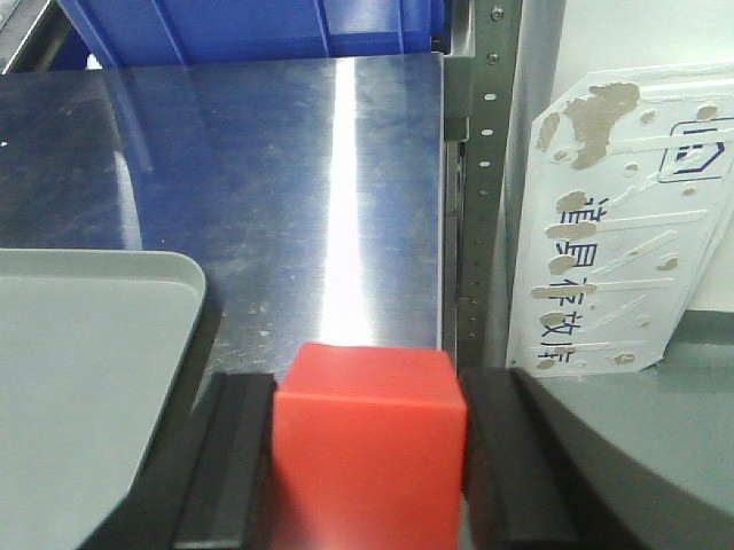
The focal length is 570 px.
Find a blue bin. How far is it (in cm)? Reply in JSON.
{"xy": [123, 31], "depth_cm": 51.0}
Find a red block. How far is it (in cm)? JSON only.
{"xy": [371, 418], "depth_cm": 9.8}
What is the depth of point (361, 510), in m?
0.100
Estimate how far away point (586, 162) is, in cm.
78.9
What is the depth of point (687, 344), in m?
1.142
